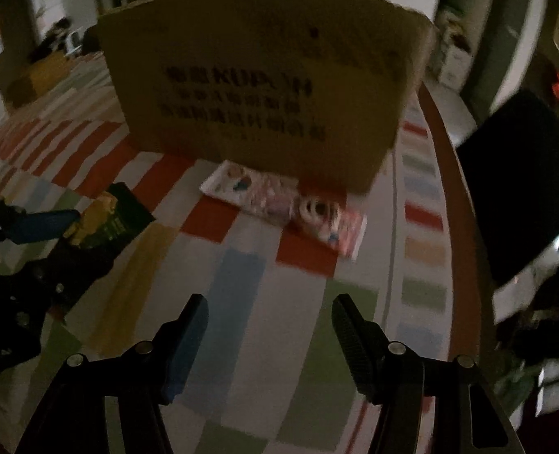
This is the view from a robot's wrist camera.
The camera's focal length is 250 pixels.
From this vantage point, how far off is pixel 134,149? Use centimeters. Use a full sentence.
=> Looking through the camera, pixel 134,149 is about 22.9 cm away.
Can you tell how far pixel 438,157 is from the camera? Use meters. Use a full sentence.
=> The distance from the camera to pixel 438,157 is 0.250 m.
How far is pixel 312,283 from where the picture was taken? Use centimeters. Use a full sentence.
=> The z-distance from the camera to pixel 312,283 is 16.2 cm.
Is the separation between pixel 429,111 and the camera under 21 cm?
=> Nope.
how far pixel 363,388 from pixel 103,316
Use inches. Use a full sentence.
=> Pixel 363,388 and pixel 103,316 sit about 6.5 in from each other.
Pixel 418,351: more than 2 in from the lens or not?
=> Yep.
